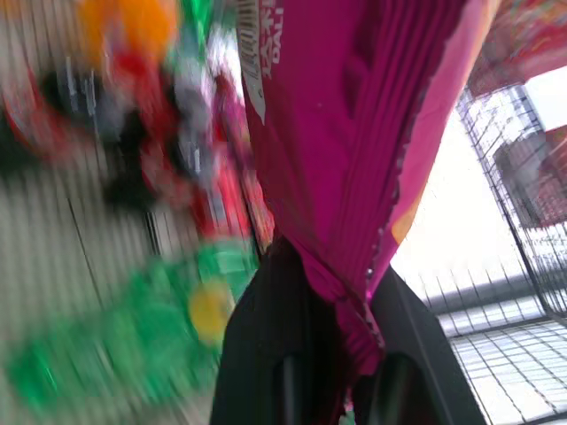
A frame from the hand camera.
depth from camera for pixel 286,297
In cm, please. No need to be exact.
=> Pixel 286,297 sits about 6 cm away.
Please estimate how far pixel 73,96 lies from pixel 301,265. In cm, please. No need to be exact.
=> About 22 cm, straight-line.
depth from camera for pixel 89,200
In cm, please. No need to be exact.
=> 32 cm, roughly.
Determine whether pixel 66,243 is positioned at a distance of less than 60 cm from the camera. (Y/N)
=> Y
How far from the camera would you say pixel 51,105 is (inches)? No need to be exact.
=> It's roughly 9 in from the lens.
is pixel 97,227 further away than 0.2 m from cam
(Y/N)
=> Y
